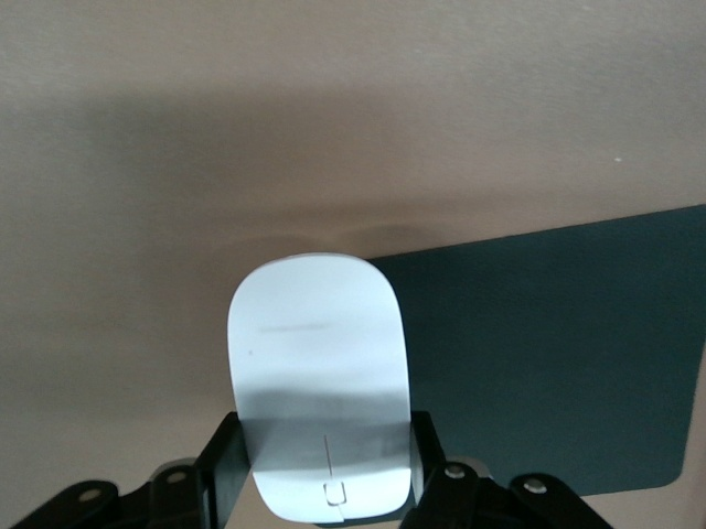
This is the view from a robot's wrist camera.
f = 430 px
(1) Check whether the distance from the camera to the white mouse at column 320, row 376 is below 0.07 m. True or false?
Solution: false
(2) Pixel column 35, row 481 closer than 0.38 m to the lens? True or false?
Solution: true
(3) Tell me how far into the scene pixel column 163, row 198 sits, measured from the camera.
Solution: roughly 0.172 m
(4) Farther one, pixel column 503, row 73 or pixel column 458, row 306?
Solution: pixel column 458, row 306
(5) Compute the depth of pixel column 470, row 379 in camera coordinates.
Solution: roughly 0.207 m
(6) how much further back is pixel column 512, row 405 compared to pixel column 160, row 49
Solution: roughly 0.063 m
